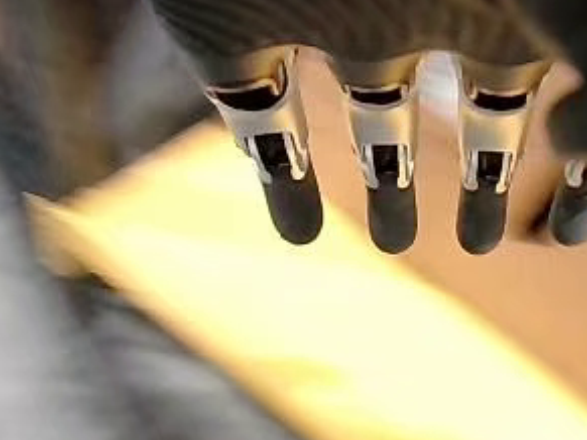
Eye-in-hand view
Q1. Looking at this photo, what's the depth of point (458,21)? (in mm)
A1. 77

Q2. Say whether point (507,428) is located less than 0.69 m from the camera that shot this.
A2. Yes

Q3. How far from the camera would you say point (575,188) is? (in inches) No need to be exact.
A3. 5

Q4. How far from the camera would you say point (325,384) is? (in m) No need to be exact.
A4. 0.42

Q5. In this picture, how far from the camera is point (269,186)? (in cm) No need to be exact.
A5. 15

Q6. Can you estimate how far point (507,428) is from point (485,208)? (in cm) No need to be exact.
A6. 32

